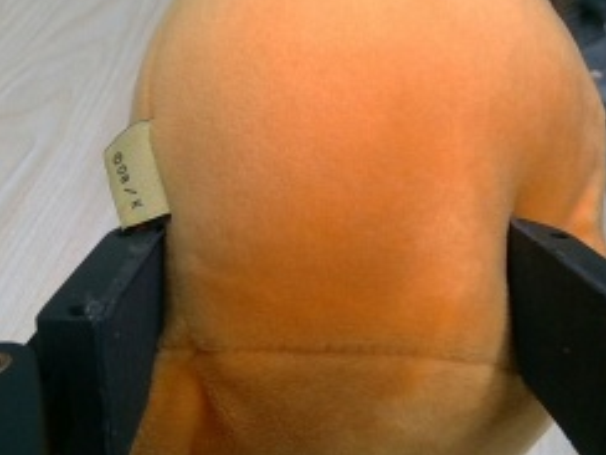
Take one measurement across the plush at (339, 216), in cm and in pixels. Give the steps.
True size ≈ 7.6 cm
Edges: (172, 213), (602, 222)
Size in the image = √((602 - 172)² + (222 - 213)²) = 430 px
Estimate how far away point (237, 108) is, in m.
0.077
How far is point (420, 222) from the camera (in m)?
0.075
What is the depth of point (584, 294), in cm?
6.6
